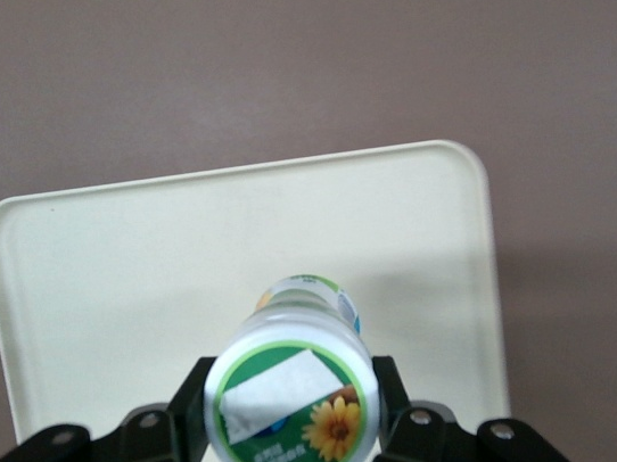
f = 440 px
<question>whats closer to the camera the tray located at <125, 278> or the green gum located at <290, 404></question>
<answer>The green gum.</answer>
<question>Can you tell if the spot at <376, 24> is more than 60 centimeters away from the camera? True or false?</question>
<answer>False.</answer>
